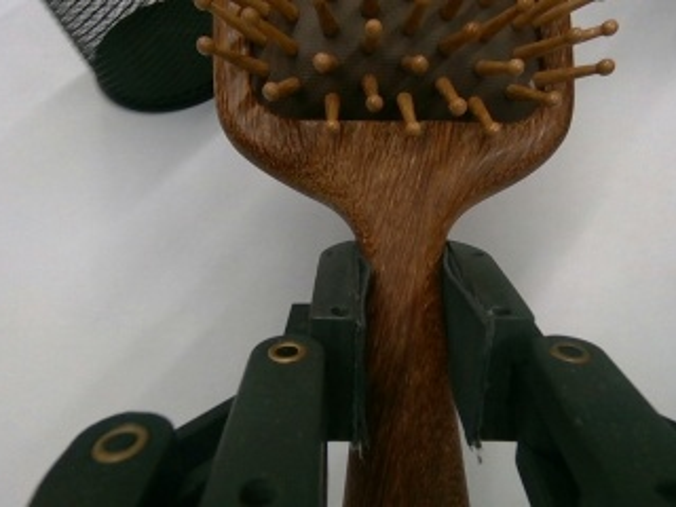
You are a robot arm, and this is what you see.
Given 10 centimetres, is the cup located at (144, 64) nearer the camera than that? -> No.
Between the brush located at (402, 191) and the spot at (79, 28), what's closest to the camera? -> The brush located at (402, 191).
Which one is less deep in the scene, the spot at (425, 320) or the worktop located at (34, 263)? -> The spot at (425, 320).
Which is closer to the camera if you compare the spot at (241, 305) and the spot at (410, 47)? -> The spot at (410, 47).
depth from camera for the spot at (271, 252)
Measure in centimeters. Round it. Write numbers in words. -> Eighteen centimetres.
how far away is the brush located at (402, 191) from the spot at (79, 28)
Measure in centimeters. Round it. Write numbers in words. -> Nineteen centimetres.
What is the Euclidean distance between the cup located at (144, 64) and the worktop located at (34, 263) (centimeters)? Round it. Write numbers in words. -> Ten centimetres.
